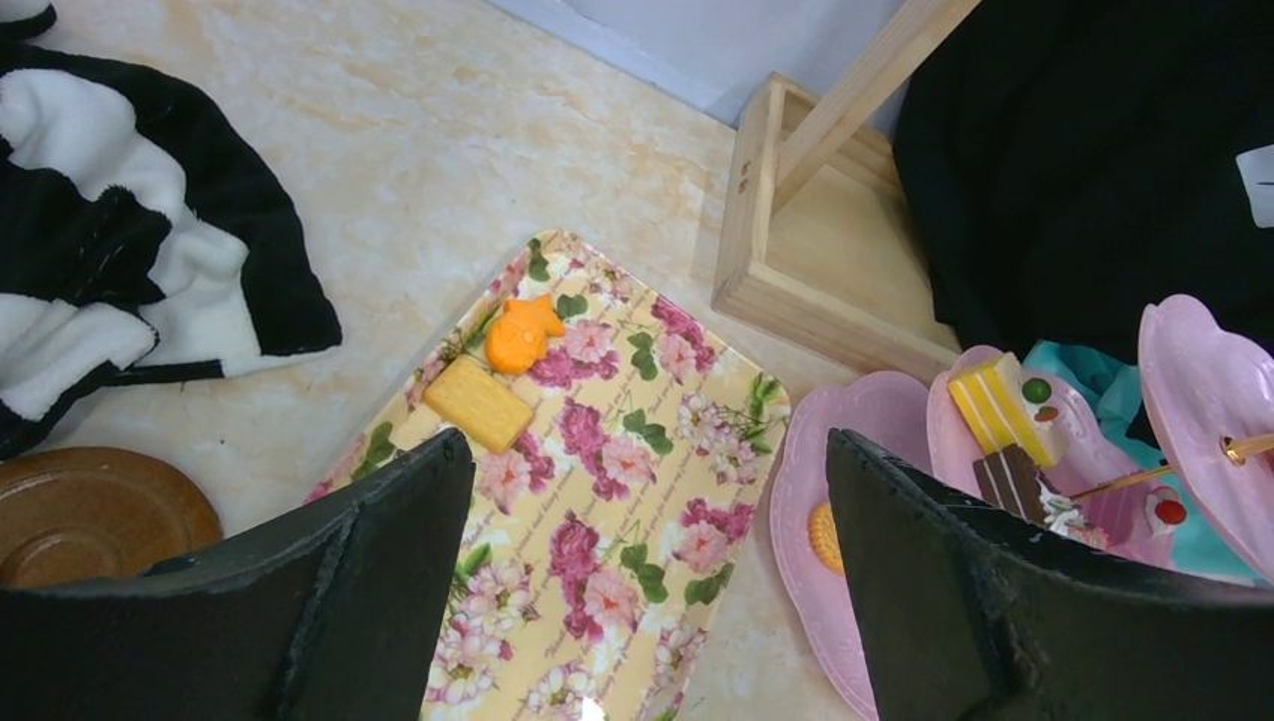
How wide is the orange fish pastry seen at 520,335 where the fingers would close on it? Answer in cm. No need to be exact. Around 4 centimeters across.
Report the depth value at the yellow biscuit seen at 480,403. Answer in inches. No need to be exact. Looks like 14 inches.
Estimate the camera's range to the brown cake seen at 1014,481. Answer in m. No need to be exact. It's about 0.35 meters away.
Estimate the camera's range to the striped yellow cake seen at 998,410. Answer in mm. I'd estimate 366 millimeters.
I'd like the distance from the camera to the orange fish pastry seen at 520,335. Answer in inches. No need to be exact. 15 inches.
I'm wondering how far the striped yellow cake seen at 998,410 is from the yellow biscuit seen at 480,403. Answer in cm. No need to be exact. roughly 29 centimeters
